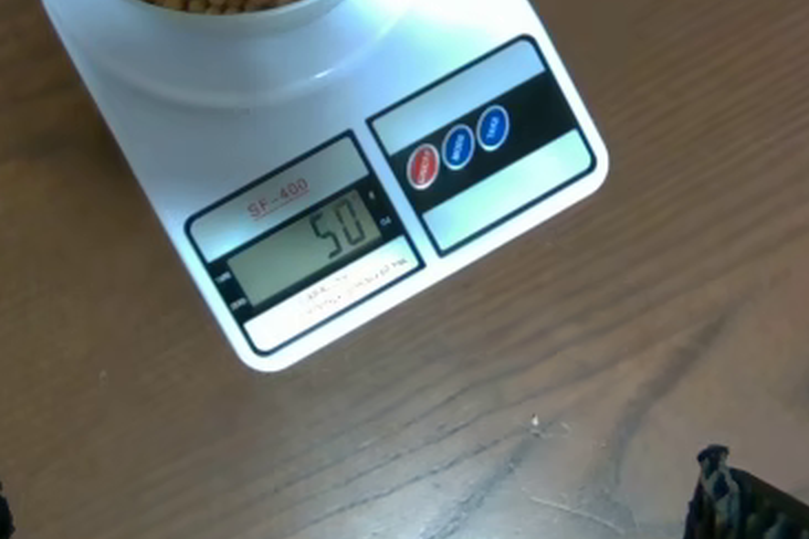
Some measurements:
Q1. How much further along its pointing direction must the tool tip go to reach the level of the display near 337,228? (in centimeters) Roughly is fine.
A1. 16

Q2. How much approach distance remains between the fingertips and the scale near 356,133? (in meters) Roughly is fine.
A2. 0.17

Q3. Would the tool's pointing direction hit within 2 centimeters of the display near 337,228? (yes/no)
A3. No.

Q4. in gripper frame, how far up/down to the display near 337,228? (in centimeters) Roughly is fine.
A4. 3 down

